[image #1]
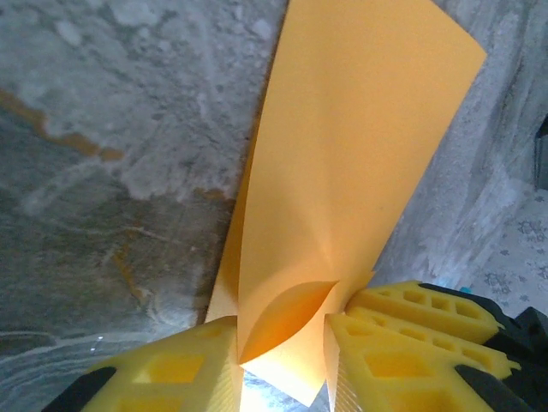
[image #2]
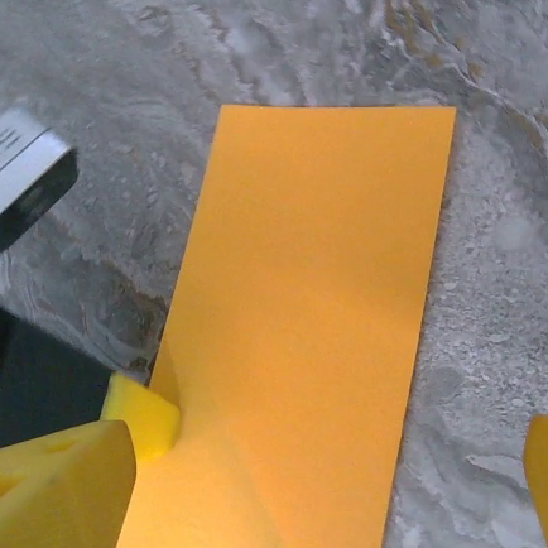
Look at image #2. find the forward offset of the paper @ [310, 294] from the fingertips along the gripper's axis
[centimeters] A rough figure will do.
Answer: 9
